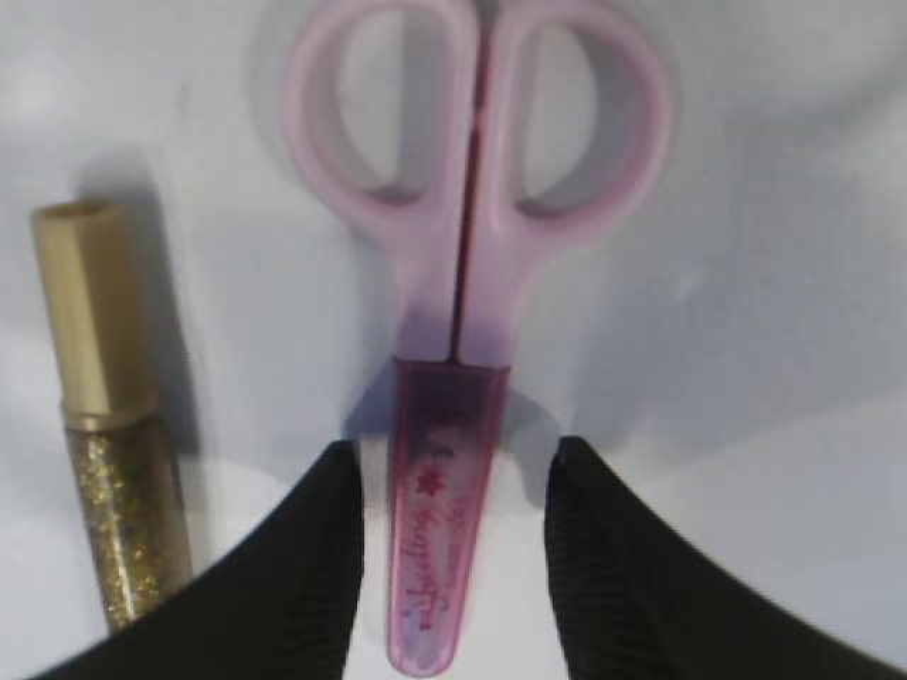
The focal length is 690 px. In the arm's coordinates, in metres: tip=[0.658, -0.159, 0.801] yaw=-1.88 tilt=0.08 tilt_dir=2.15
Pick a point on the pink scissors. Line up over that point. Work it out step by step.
Pink scissors: at (461, 284)
Spot straight below the gripper: (449, 459)
Gap right in the picture ≈ 0.001 m
Gap up in the picture ≈ 0.033 m
Picture right, in the arm's axes = (cos(yaw), sin(yaw)) = (cos(-1.88), sin(-1.88)) = (-0.304, -0.953)
Picture up, in the arm's axes = (-sin(yaw), cos(yaw)) = (0.953, -0.304)
Move = gap right · picture right + gap up · picture up = 0.001 · (-0.304, -0.953) + 0.033 · (0.953, -0.304) = (0.031, -0.011) m
New position = tip + move = (0.658, -0.159) + (0.031, -0.011) = (0.689, -0.170) m
Distance to move = √(0.031² + (-0.011)²) = 0.033 m
Lined up before moving (within 0.02 m)? 0.033 ≥ 0.02, so no
